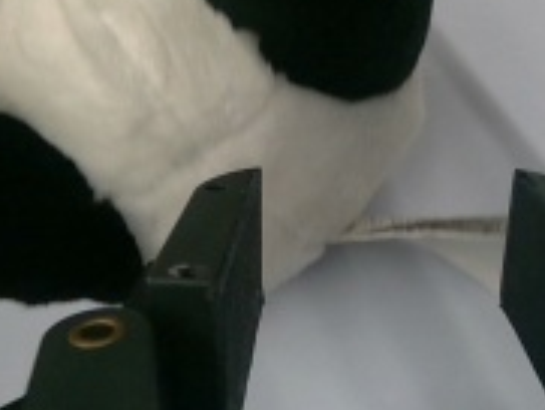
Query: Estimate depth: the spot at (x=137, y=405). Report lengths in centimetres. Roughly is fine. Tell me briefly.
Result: The distance between the lens and the spot at (x=137, y=405) is 6 cm.
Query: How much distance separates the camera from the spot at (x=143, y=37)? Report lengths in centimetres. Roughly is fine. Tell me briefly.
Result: The z-distance from the camera to the spot at (x=143, y=37) is 15 cm.
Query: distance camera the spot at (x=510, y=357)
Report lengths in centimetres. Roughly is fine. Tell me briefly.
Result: From the viewpoint of this photo, the spot at (x=510, y=357) is 20 cm away.
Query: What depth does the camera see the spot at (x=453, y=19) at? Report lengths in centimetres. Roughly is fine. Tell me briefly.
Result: Measured from the camera, the spot at (x=453, y=19) is 26 cm away.
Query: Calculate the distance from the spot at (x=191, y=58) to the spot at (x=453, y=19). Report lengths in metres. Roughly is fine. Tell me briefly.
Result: The estimated distance from the spot at (x=453, y=19) to the spot at (x=191, y=58) is 0.15 m.
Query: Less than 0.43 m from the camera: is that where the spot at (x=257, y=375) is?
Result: Yes.
